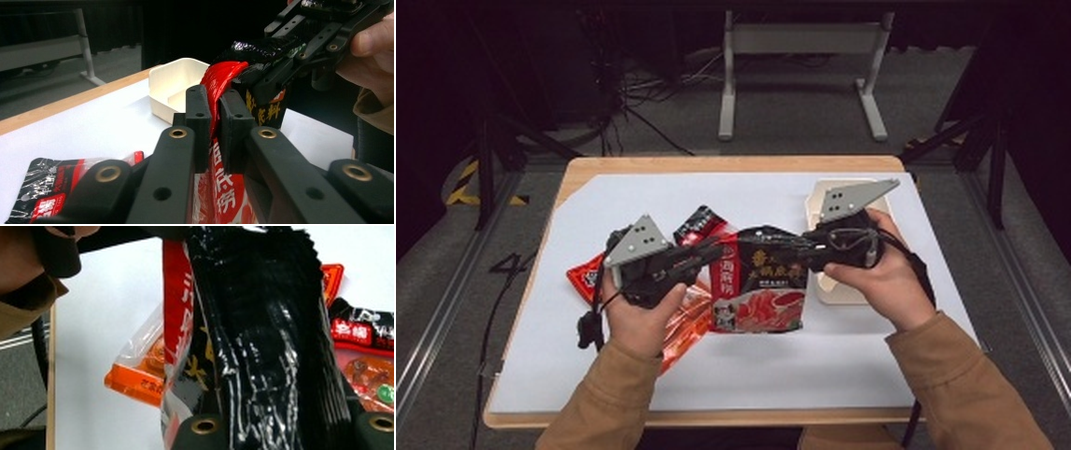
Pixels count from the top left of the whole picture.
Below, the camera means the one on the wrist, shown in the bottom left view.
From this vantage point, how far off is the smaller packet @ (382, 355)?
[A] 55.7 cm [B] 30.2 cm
B
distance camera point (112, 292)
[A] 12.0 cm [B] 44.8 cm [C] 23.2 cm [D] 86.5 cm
B
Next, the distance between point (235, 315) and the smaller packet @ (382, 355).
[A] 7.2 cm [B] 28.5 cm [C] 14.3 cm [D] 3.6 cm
B
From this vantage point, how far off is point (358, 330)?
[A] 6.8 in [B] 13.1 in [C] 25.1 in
B
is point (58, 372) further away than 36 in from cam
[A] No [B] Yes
A
